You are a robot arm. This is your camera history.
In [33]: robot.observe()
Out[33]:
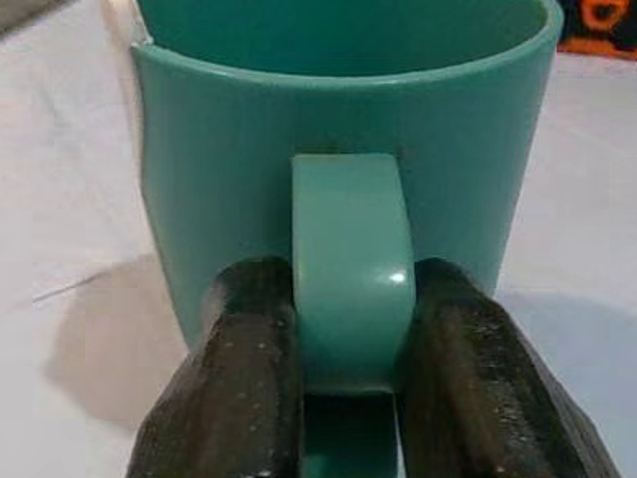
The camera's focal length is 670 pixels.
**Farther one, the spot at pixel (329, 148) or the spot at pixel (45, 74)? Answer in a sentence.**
The more distant is the spot at pixel (45, 74).

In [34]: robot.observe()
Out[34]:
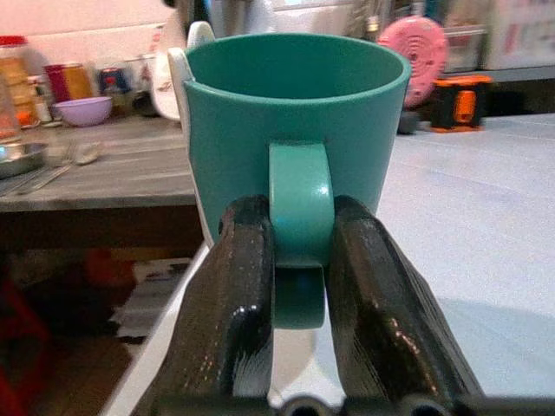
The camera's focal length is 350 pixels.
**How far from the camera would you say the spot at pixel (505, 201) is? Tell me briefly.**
Approximately 13.4 in.

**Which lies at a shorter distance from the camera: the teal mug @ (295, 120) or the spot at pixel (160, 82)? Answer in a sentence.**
That's the teal mug @ (295, 120).

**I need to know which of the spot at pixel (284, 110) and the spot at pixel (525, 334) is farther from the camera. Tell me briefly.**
The spot at pixel (525, 334).

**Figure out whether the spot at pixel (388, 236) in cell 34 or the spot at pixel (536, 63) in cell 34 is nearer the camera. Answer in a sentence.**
The spot at pixel (388, 236) in cell 34 is in front.

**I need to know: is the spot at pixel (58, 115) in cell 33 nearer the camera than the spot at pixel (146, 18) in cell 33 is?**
no

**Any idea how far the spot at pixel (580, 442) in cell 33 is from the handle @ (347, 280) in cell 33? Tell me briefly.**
Somewhere around 1.2 in.

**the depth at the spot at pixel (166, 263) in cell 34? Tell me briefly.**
Roughly 41.6 in.

